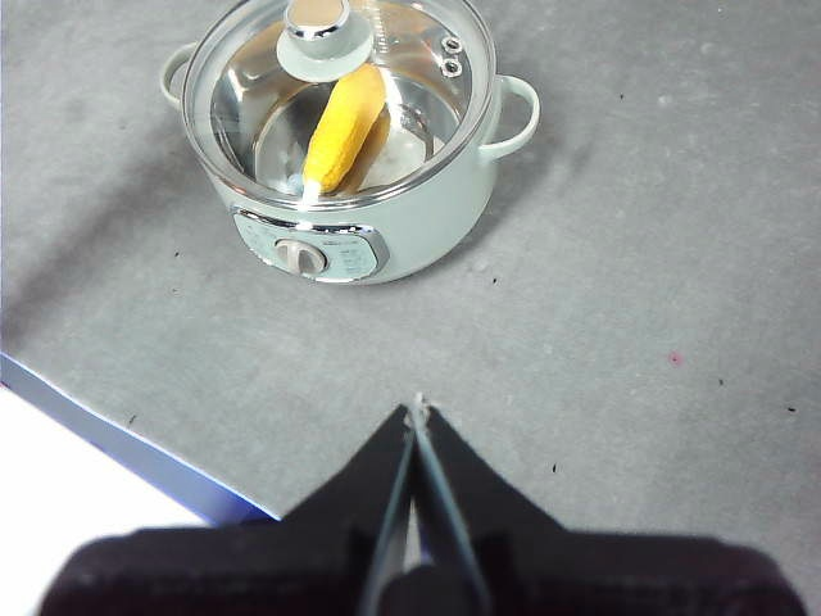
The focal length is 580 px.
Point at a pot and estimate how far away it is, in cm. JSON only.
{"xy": [412, 198], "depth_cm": 40.1}
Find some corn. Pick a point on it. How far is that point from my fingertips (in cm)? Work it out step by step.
Where the fingertips would meet: at (425, 445), depth ≈ 12.3 cm
Corn: at (357, 96), depth ≈ 48.3 cm
Ahead = object depth - fingertip depth = 48.3 - 12.3 = 36.0 cm
Right of the fingertips ≈ -5.4 cm
Down from the fingertips ≈ -20.4 cm
Straight-line distance = √(ahead² + right² + down²) = √(36.0² + (-5.4)² + (-20.4)²) = 41.7 cm
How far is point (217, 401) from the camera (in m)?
0.487
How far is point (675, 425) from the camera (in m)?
0.447
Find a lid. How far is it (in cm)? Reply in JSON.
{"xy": [252, 116], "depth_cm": 50.7}
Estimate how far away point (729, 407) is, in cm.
44.8
